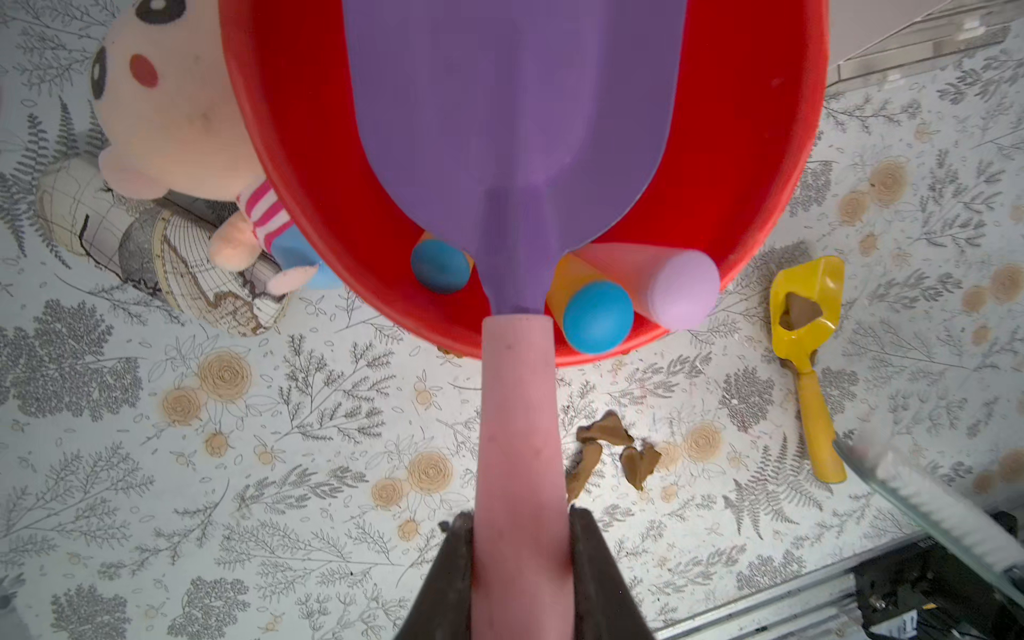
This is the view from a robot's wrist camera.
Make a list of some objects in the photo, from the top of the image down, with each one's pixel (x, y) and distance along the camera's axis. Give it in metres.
plush toy: [166, 105]; 0.177 m
yellow and blue cylinder: [441, 267]; 0.150 m
pink cylinder: [676, 289]; 0.114 m
yellow scoop: [805, 301]; 0.333 m
brown wood chip: [799, 311]; 0.333 m
yellow and blue cylinder: [594, 314]; 0.120 m
brown wood chip: [610, 429]; 0.337 m
brown wood chip: [637, 465]; 0.344 m
brown wood chip: [576, 481]; 0.332 m

